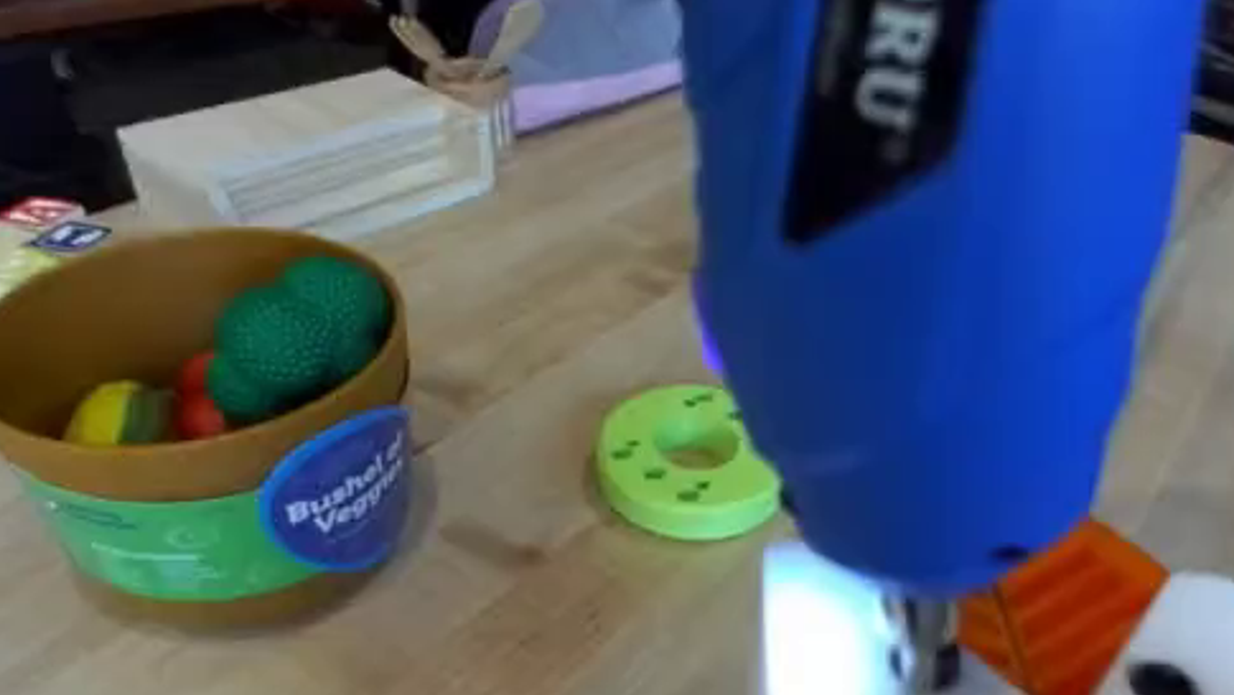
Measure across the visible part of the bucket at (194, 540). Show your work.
Physical size ≈ 15.6 cm
Edge pixels: (177, 236), (187, 628)
Size in pixels = sqrt((187 - 177)^2 + (628 - 236)^2) = 392 px
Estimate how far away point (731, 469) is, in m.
0.41
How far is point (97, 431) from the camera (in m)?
0.33
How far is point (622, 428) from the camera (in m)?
0.43
